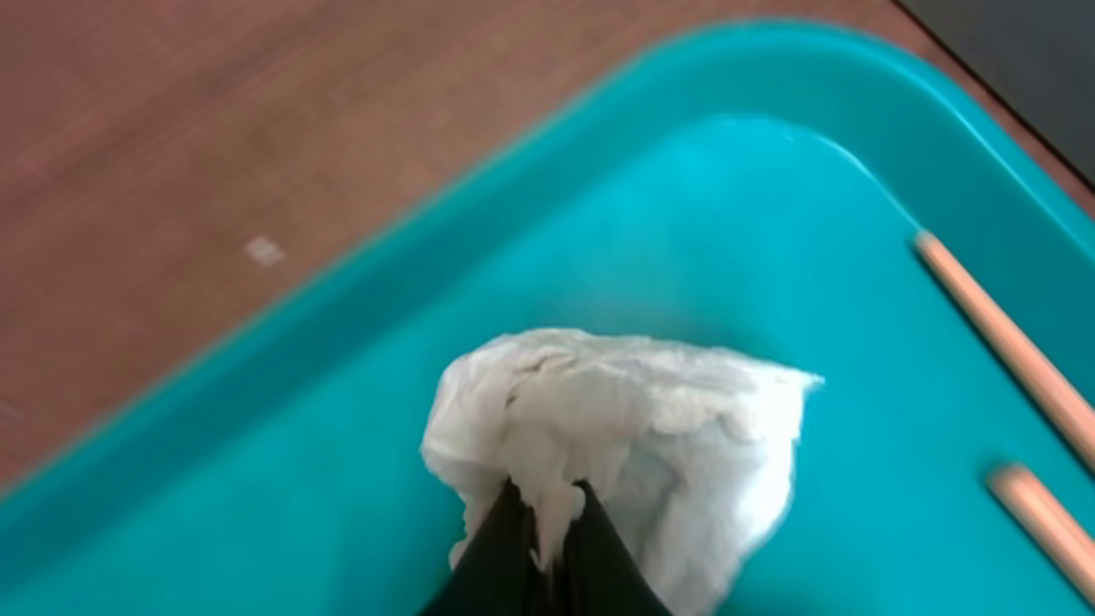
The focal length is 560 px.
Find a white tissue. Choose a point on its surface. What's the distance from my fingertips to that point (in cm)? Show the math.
Where the fingertips would meet: pixel (543, 506), depth ≈ 9.5 cm
White tissue: pixel (662, 420), depth ≈ 9.7 cm
Ahead = object depth − fingertip depth = 9.7 − 9.5 = 0.2 cm
Right of the fingertips ≈ 2.1 cm
Down from the fingertips ≈ -1.4 cm
Total distance = √(ahead² + right² + down²) = √(0.2² + 2.1² + (-1.4)²) = 2.5 cm
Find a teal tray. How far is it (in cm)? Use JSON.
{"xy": [702, 214], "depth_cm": 12.4}
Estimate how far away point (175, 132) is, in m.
0.148
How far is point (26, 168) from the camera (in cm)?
15.1
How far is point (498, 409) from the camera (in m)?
0.103
